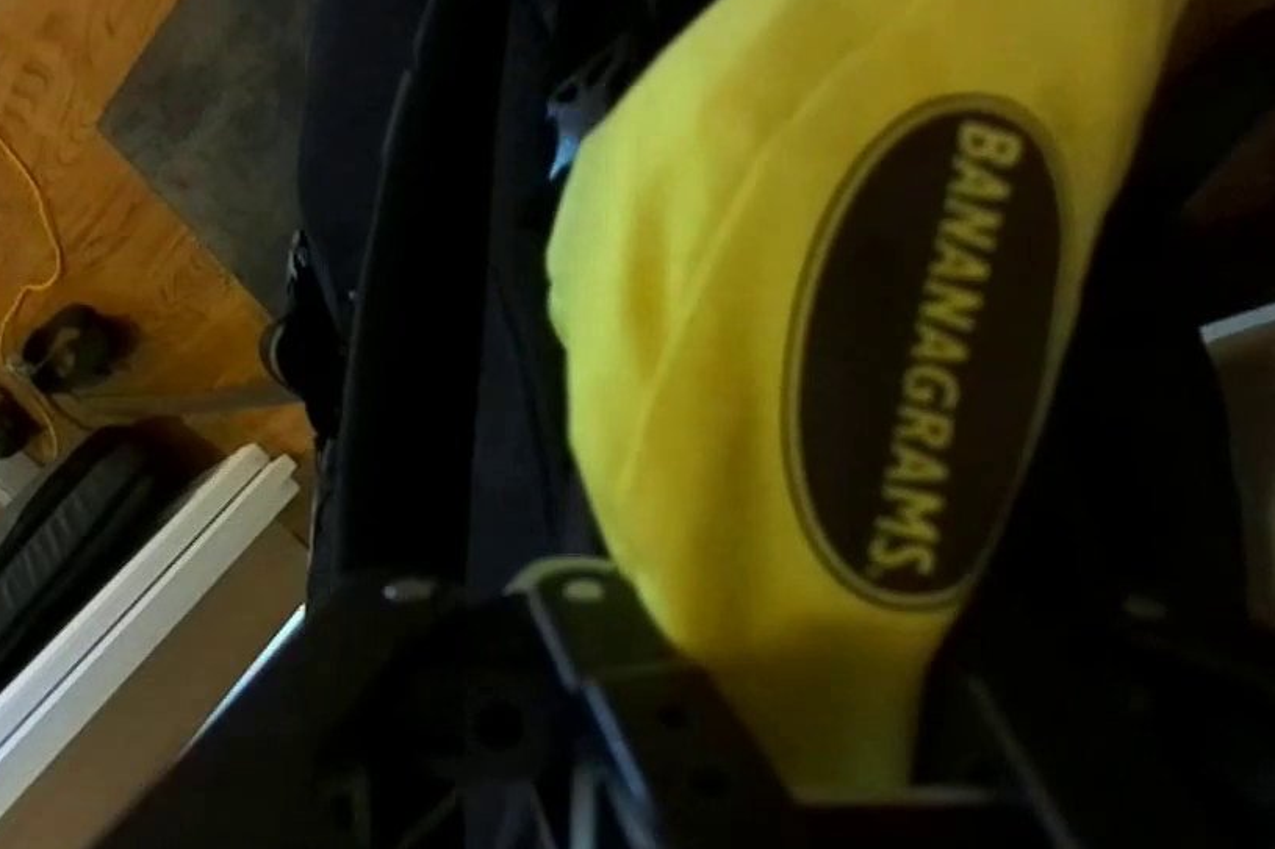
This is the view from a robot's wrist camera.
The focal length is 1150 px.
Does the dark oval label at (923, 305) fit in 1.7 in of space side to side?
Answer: Yes.
